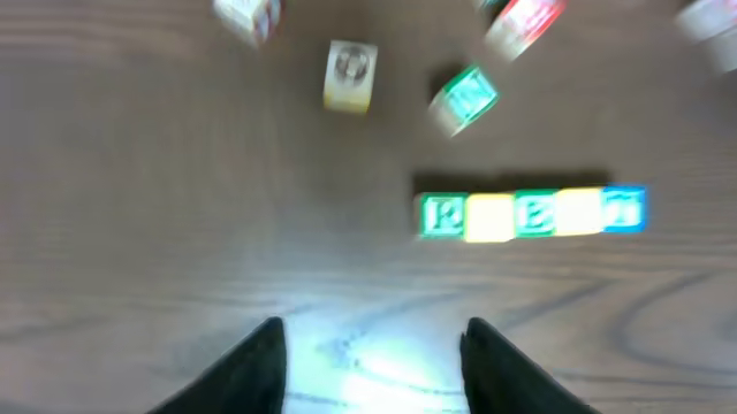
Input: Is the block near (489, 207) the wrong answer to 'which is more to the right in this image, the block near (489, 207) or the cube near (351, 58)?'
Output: No
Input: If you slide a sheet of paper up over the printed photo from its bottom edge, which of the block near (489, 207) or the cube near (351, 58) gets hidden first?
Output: The block
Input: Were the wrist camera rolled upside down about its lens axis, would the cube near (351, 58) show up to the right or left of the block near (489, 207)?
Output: Right
